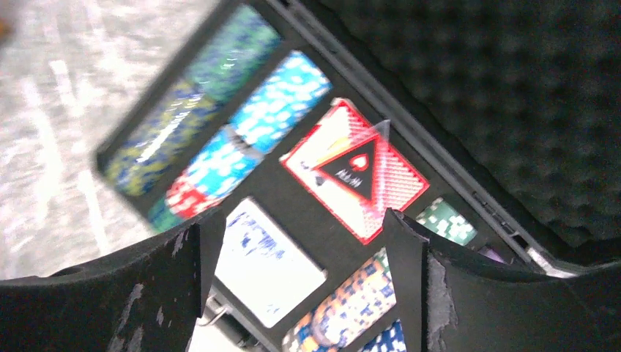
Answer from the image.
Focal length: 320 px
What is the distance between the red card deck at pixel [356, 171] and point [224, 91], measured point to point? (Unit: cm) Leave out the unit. 11.6
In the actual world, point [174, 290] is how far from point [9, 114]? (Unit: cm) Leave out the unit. 37.7
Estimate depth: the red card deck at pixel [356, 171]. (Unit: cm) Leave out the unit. 22.9
